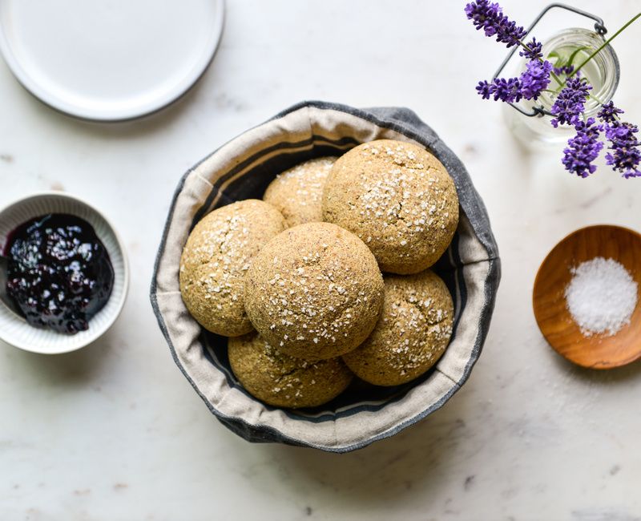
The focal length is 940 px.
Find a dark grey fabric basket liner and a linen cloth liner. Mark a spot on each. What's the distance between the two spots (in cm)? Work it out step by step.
Dark grey fabric basket liner: at (468, 207), depth ≈ 58.9 cm
Linen cloth liner: at (251, 181), depth ≈ 63.3 cm
Difference across the image ≈ 14.1 cm
Depth difference = 63.3 − 58.9 = 4.4 cm
Total distance = √(difference across the image² + depth difference²) = √(14.1² + 4.4²) = 14.8 cm
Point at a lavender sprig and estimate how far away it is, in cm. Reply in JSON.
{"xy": [583, 148], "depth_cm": 54.1}
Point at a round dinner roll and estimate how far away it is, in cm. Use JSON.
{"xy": [315, 292], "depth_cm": 54.6}
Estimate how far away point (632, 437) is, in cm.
68.5
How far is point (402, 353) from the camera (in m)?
0.58
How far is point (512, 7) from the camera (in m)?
0.67
